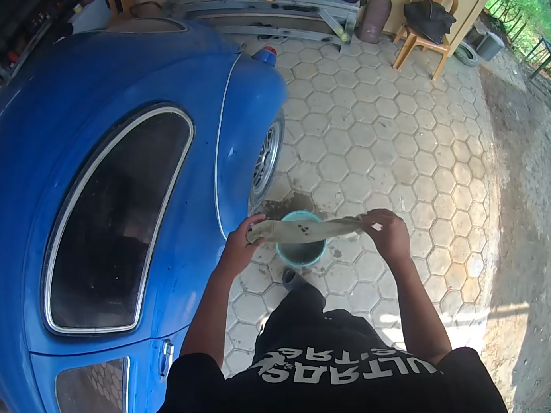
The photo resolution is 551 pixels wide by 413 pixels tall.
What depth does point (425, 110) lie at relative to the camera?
1611 mm

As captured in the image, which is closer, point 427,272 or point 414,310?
point 414,310

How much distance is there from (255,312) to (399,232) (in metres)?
1.234

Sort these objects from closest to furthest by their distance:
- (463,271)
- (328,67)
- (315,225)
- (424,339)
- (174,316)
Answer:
(424,339) → (315,225) → (174,316) → (463,271) → (328,67)

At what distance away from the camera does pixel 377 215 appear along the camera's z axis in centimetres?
51.8

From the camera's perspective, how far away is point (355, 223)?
548 mm

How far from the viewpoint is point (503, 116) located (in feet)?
5.247

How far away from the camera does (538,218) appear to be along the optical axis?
1.337 m

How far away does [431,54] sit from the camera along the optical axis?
5.575 feet

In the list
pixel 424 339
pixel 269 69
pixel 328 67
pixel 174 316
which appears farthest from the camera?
pixel 328 67

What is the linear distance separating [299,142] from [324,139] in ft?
0.579

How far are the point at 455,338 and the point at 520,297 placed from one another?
904 millimetres

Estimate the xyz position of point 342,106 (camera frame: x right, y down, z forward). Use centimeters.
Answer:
(48.0, -74.8, 166.7)

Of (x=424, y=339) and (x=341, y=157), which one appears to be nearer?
(x=424, y=339)

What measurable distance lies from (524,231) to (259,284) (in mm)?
2429

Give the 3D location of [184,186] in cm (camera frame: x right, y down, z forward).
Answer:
(-28.0, -6.1, 71.6)

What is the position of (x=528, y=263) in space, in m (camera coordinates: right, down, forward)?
(2.304, 0.547, 1.294)

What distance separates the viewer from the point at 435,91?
1653 millimetres

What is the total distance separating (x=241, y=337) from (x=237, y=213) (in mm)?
875

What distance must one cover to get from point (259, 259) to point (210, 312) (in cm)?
103.4

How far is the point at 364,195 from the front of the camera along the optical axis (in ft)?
5.147

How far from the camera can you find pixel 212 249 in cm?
98.7
